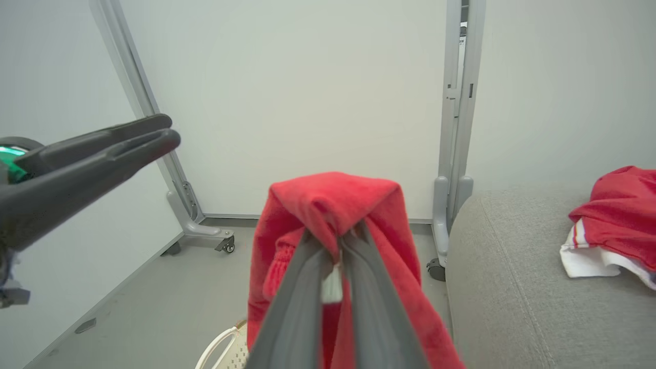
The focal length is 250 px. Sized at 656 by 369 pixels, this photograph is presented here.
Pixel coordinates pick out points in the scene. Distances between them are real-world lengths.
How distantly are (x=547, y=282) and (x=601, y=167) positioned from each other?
62.1 cm

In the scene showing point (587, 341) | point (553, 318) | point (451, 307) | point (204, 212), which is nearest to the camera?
point (587, 341)

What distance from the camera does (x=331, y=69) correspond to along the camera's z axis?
2.314ft

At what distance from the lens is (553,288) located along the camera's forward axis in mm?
267

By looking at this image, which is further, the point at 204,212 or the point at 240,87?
the point at 204,212

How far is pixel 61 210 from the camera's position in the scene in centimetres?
10.7

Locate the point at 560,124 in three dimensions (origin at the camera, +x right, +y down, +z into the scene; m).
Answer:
(0.600, -0.151, 0.620)

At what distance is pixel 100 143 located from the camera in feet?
0.50

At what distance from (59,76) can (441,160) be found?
1040 mm

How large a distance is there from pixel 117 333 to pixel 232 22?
3.134 feet

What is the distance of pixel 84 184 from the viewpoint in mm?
111

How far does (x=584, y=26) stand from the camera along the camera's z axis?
52.5 centimetres

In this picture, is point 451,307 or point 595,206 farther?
point 451,307

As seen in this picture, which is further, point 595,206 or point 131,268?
point 131,268

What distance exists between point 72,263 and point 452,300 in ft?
3.02

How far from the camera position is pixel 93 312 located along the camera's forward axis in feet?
2.19

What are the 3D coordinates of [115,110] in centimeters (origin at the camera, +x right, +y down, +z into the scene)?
(-62.5, -21.6, 72.3)

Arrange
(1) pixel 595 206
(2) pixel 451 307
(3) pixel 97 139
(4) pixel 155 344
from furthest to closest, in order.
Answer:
(4) pixel 155 344 → (2) pixel 451 307 → (1) pixel 595 206 → (3) pixel 97 139

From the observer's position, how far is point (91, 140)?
0.488 feet

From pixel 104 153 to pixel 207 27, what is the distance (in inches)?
31.34

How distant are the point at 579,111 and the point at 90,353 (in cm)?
142.5

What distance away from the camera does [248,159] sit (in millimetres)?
904

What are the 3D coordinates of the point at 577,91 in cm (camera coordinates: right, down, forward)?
(61.1, -22.2, 58.1)
